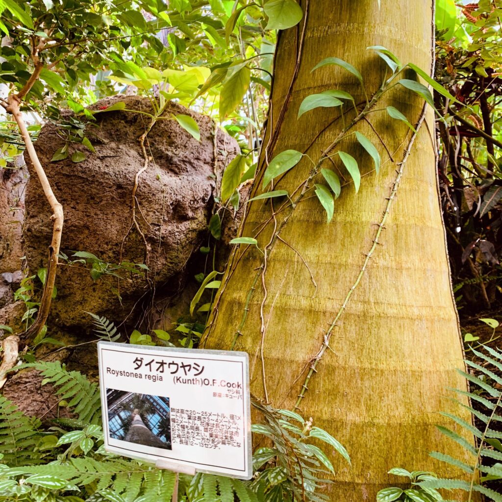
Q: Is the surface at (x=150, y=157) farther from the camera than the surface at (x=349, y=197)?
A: Yep
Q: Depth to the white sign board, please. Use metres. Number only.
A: 0.759
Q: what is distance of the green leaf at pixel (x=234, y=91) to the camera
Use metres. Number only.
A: 1.204
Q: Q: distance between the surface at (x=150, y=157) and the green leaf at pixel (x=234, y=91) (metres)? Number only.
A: 0.492
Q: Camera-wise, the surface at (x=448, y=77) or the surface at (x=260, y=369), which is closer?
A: surface at (x=260, y=369)
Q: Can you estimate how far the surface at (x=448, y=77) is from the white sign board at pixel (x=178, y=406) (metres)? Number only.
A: 1.307
